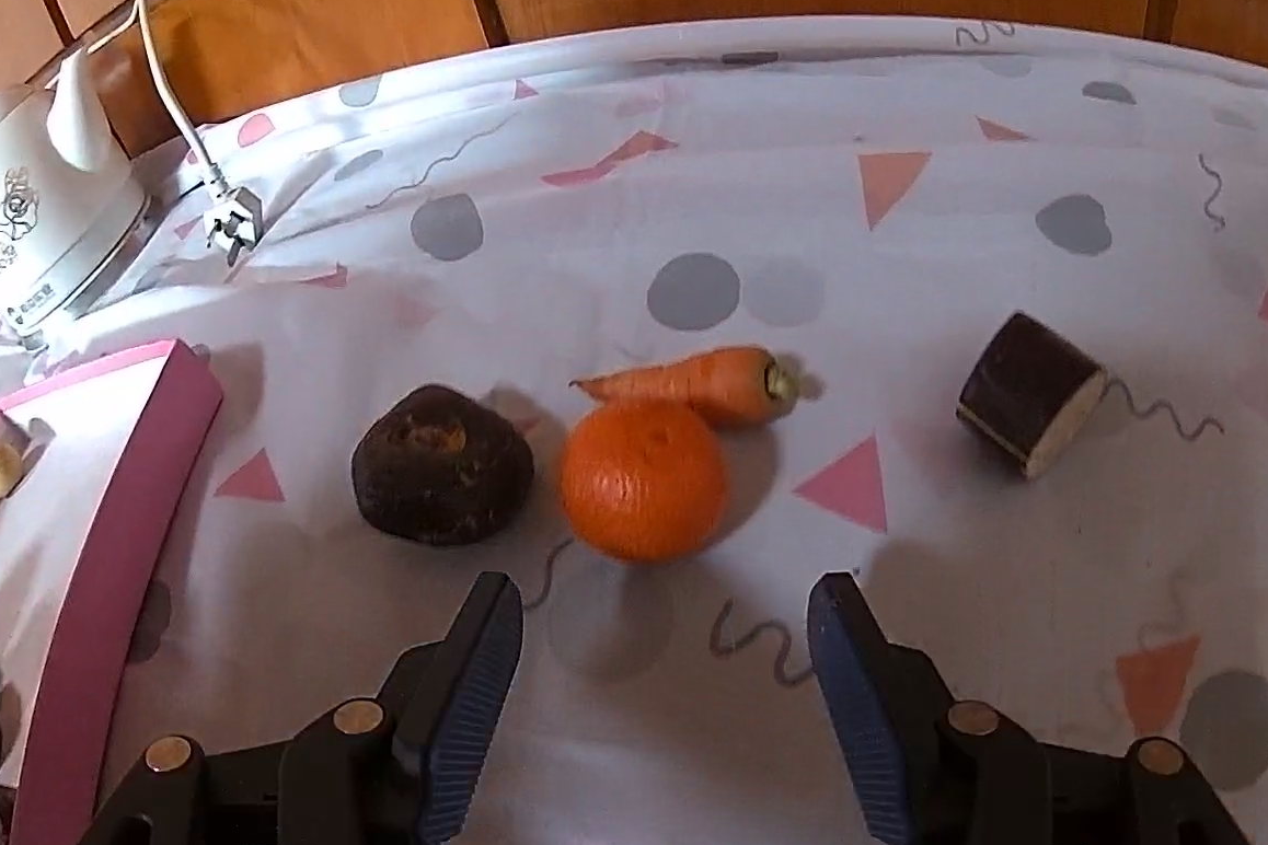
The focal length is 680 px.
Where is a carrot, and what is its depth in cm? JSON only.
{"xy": [741, 385], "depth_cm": 17.1}
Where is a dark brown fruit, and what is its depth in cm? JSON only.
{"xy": [444, 470], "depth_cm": 15.9}
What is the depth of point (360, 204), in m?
0.298
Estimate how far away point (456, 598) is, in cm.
16.1
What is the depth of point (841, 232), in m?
0.218
